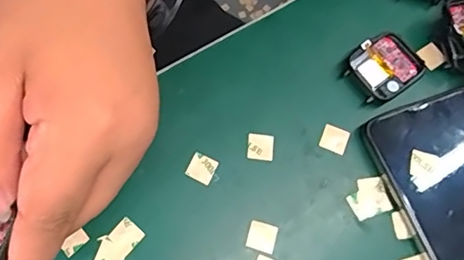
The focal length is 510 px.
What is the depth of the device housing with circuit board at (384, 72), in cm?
33.1
